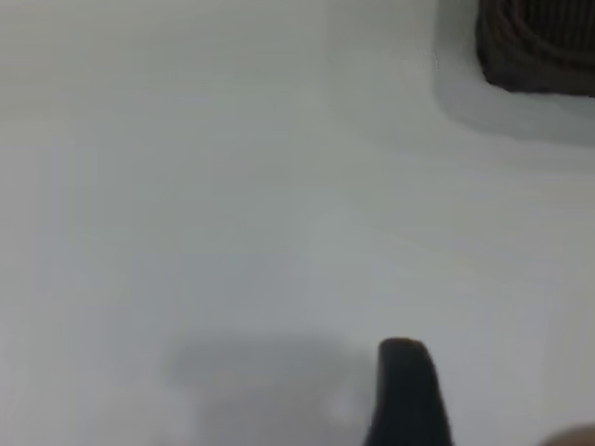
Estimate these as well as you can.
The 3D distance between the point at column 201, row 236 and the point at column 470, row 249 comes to 0.162 m.
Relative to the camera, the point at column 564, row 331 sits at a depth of 0.453 m.
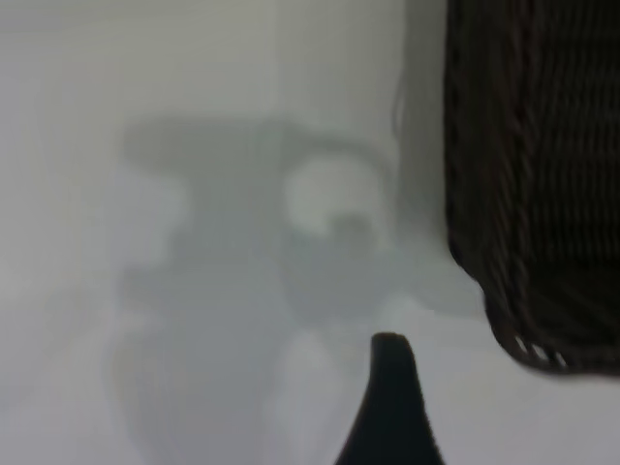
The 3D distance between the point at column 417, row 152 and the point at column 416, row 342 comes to 0.110 m.
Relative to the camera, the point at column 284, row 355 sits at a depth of 0.338 m.
